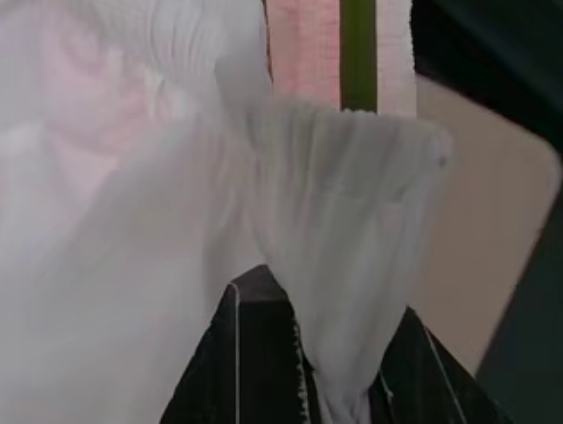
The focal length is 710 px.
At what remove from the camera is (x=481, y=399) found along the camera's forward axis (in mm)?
66

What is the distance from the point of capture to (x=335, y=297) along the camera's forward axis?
0.07m

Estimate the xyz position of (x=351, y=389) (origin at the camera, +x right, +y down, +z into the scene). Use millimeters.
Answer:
(7, 17, 66)

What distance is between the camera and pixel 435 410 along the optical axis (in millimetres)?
64

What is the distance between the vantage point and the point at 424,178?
0.219ft

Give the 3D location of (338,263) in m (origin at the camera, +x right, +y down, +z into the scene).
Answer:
(0.005, 0.005, 0.067)

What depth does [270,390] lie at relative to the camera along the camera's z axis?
2.53 inches

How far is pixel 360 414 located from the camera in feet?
0.21

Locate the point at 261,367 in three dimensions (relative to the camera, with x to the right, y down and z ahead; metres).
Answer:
(-0.002, 0.015, 0.066)

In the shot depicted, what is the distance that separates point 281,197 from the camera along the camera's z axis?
0.235ft

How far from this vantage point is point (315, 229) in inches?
2.71

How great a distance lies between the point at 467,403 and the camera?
6.6 centimetres
